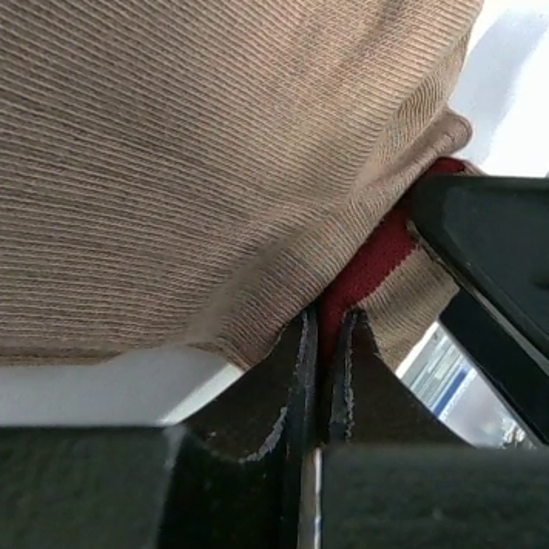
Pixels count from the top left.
Question: Suppose the lens faces north horizontally: is the tan sock located at (99, 107) more to the east or west of the image centre?
Answer: west

Question: Which way should I push the tan sock located at (99, 107) to get it closer to the red sock located at (369, 269): right or left, from the camera's view?
Answer: right

Question: Taking image rows numbered from the top, is the row of the tan sock located at (99, 107) minus the row of the red sock located at (369, 269) negative or positive?
Answer: negative

Question: Does the red sock located at (369, 269) lie within pixel columns 0 to width / 2?
Answer: no

Question: Suppose a cable pulls the red sock located at (369, 269) and the tan sock located at (99, 107) toward the lens at the same speed. Does the red sock located at (369, 269) arrive first?
Answer: no

